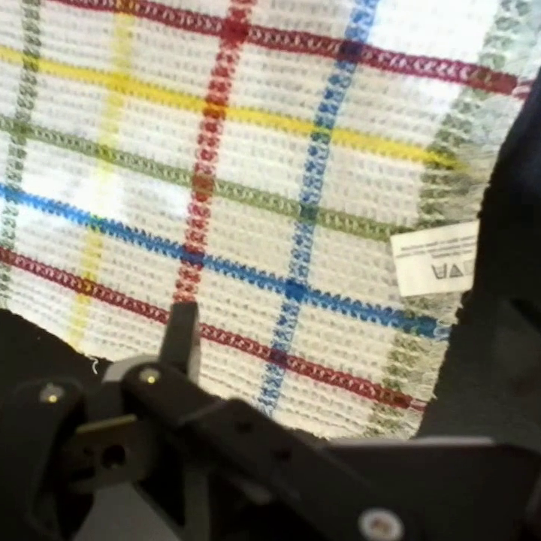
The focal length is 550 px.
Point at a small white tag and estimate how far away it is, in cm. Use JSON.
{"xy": [433, 252], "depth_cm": 18.9}
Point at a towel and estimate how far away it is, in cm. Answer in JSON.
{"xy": [122, 156], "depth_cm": 22.0}
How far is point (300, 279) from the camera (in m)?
0.21
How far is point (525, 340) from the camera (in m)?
0.14
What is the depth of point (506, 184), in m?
0.18
